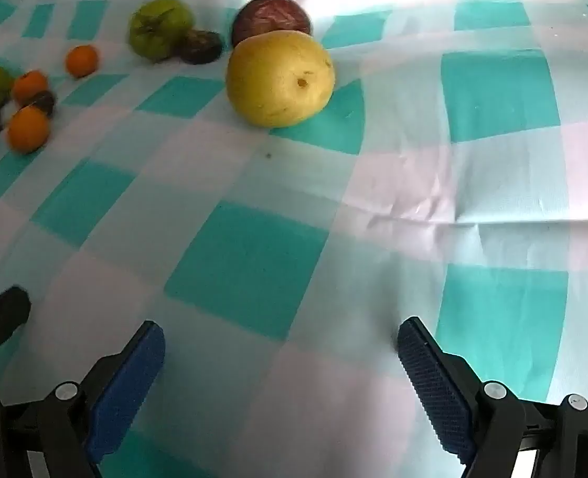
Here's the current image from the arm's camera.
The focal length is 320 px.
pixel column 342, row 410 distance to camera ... 94 mm
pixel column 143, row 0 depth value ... 280 mm
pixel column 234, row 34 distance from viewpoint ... 227 mm
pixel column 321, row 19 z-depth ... 248 mm
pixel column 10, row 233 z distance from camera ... 133 mm
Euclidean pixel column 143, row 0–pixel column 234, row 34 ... 183 mm
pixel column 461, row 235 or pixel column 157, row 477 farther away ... pixel column 461, row 235
